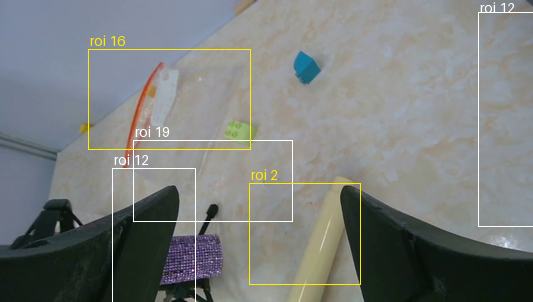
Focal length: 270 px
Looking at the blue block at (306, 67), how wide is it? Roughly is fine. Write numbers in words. four centimetres
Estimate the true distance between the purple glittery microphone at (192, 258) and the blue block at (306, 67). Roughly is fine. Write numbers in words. thirty centimetres
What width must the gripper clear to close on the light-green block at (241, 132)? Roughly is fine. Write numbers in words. three centimetres
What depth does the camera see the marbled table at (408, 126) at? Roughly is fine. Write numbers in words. thirty-three centimetres
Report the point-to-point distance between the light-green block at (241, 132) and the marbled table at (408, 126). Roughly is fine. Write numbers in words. twenty-four centimetres
